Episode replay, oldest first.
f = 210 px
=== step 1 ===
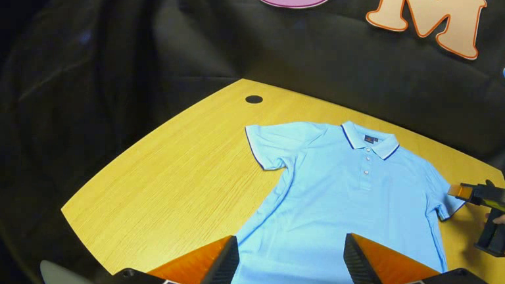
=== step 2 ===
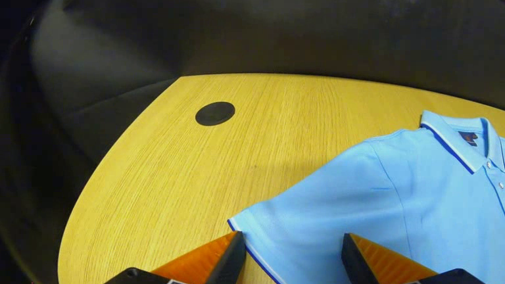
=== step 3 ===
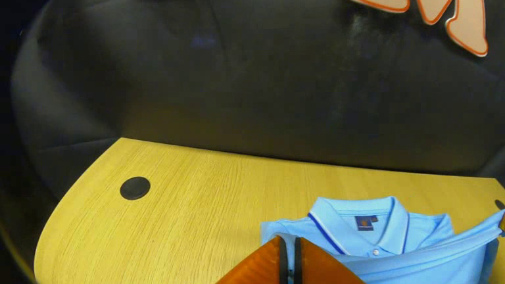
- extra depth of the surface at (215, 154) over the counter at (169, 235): 14.4cm.
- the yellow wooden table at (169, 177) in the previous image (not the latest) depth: 18.3cm.
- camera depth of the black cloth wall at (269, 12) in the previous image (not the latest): 25.5cm.
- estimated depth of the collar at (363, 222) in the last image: 22.2cm.
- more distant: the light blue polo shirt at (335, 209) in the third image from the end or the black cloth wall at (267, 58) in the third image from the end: The black cloth wall.
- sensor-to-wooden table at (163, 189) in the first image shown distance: 38.0cm.
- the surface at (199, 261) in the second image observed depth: 9.3cm.
